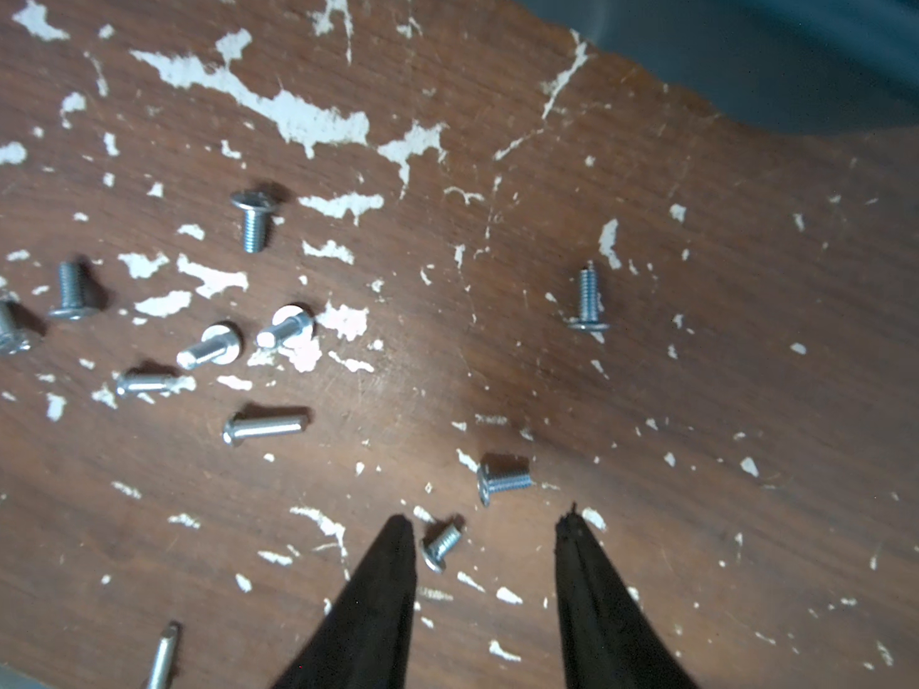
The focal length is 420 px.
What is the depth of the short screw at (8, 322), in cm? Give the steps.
True span ≈ 1.6 cm
Edge pixels: (6, 299), (13, 354)
Span in the image = sqrt((13 - 6)^2 + (354 - 299)^2) = 55 px
Depth = focal length * true span / span in the image = 420 * 1.6 / 55 = 12.2 cm
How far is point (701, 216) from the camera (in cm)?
11.3
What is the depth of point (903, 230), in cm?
11.0
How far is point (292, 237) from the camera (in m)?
0.122
